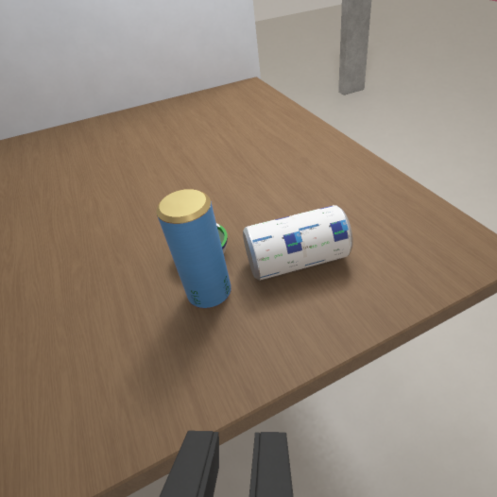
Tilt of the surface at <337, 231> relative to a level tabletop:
48 degrees
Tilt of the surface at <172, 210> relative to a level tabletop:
0 degrees
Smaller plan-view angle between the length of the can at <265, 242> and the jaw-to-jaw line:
18 degrees
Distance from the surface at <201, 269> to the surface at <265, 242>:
7.9 centimeters
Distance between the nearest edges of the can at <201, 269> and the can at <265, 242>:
3.0 centimeters
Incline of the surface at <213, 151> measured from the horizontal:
0 degrees
